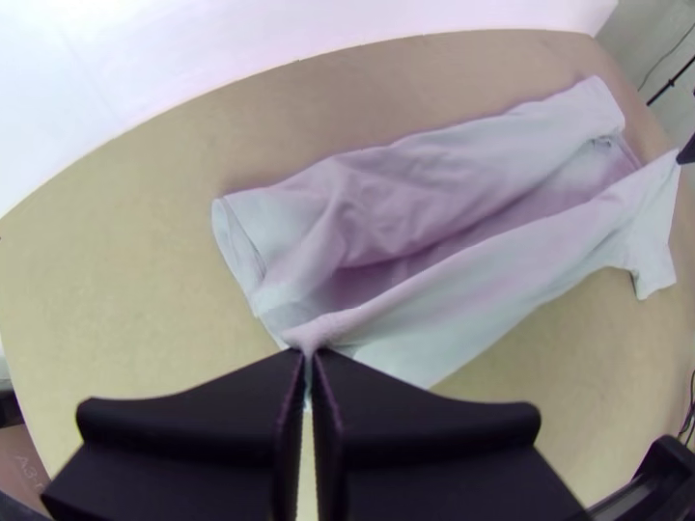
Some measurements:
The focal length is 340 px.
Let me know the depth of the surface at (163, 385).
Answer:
0.222m.
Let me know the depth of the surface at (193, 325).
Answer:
0.239m.
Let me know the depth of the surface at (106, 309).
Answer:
0.229m.
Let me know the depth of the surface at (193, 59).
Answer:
0.255m.
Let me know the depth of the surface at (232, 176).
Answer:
0.275m.
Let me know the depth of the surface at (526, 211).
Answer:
0.309m.
